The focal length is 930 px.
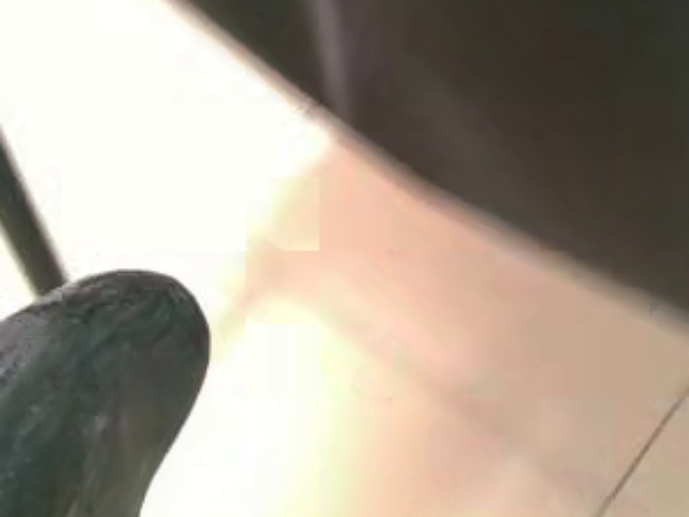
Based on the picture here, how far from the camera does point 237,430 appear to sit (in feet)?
2.667

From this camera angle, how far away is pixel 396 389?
2.767 feet

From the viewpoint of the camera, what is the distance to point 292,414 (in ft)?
2.706

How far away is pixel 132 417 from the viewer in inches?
3.17

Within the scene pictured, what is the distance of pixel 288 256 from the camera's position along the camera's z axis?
91.4 cm

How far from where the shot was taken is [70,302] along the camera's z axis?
0.274ft

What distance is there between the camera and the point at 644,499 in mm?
759

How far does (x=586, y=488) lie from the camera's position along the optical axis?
0.779 meters

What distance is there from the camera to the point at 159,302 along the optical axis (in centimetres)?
9.2
